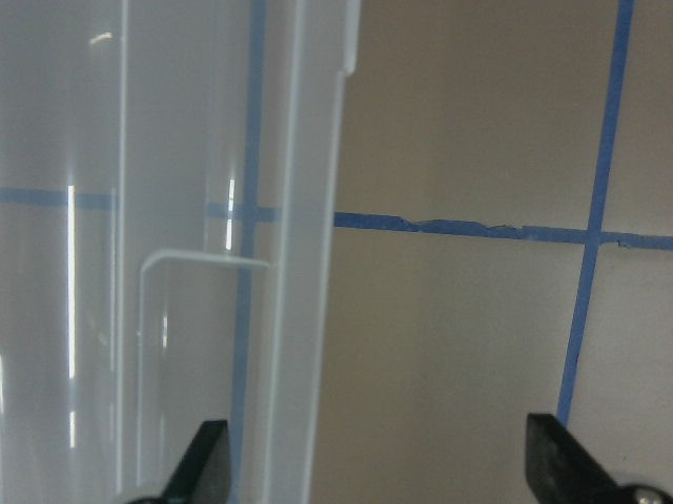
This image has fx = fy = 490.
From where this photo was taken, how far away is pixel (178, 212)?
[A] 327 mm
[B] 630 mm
[A]
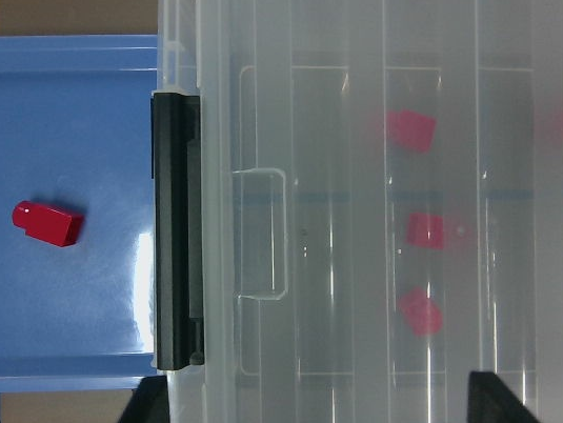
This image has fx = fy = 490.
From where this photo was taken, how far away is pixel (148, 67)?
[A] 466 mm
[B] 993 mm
[A]
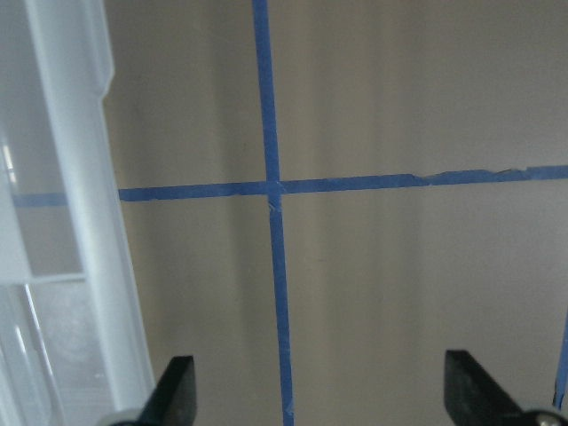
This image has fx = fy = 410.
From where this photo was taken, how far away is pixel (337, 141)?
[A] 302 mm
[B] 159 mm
[A]
